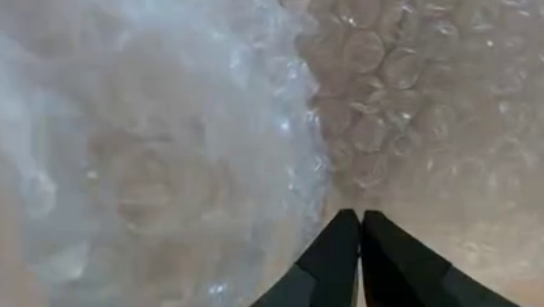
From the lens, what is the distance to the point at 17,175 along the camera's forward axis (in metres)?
0.124

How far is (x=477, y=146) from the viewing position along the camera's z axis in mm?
102

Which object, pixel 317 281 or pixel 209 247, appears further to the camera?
pixel 209 247

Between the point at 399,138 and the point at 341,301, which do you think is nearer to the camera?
the point at 341,301

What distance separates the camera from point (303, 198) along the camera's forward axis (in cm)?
11.3

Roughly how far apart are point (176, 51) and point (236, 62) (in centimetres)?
1.5

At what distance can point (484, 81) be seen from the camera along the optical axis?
0.326 ft

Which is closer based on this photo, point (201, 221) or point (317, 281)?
point (317, 281)

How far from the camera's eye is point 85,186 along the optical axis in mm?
122

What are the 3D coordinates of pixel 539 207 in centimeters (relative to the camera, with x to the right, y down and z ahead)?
(7.1, 1.4, 10.4)

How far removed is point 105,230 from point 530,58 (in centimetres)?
12.1

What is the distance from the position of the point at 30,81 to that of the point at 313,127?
7.4cm

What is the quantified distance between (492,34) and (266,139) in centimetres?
6.1

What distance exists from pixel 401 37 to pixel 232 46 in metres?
0.041

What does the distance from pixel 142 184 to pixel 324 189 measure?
0.159ft

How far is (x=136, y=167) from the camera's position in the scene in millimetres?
117

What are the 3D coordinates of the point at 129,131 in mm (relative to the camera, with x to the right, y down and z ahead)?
(-36, -5, 115)

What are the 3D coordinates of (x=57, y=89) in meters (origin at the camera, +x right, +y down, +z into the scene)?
(-0.054, -0.016, 0.118)

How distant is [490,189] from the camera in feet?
0.341

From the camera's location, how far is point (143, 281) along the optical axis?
0.127m

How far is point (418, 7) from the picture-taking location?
0.097m
